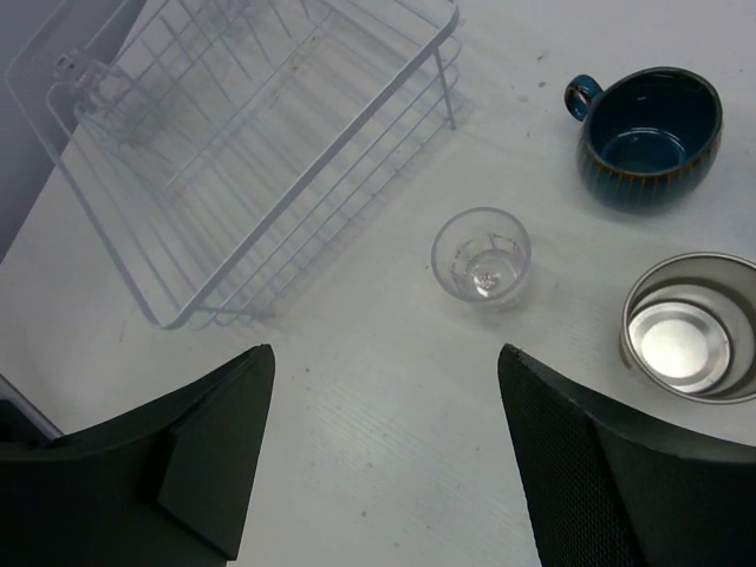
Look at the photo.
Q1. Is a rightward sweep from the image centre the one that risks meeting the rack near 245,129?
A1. No

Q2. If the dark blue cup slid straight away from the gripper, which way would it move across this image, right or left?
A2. Right

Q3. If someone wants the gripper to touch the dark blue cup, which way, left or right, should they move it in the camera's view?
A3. Right

